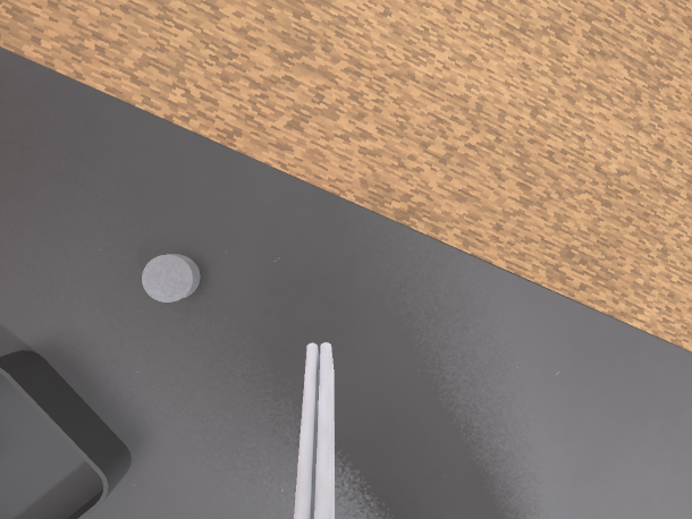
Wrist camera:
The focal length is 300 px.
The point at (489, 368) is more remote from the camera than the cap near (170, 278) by 65 millimeters.
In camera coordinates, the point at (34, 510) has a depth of 303 millimeters.
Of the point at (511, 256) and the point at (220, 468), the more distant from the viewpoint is the point at (511, 256).
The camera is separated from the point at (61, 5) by 1088 millimeters.
